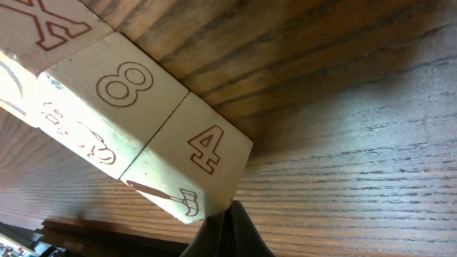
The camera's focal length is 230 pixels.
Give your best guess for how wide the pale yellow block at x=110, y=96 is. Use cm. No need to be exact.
~3 centimetres

